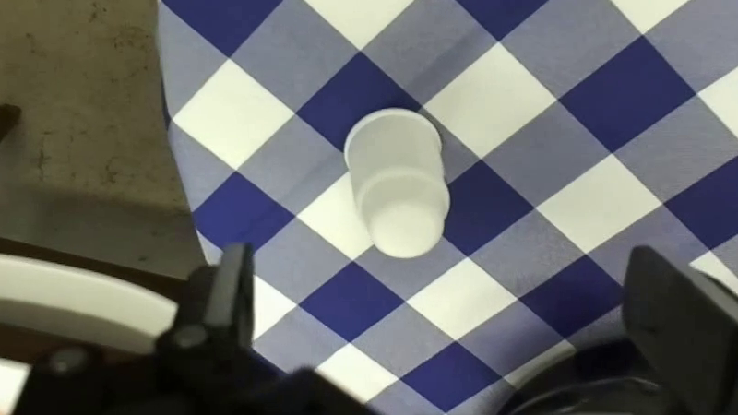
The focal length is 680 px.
depth at the spot at x=73, y=327	0.827m
the spot at x=157, y=200 distance from lens	1.215m
the spot at x=517, y=394 camera range	0.398m
the spot at x=309, y=311 camera range	0.395m
the spot at x=340, y=50 distance from lens	0.311m
range to the spot at x=506, y=201	0.360m
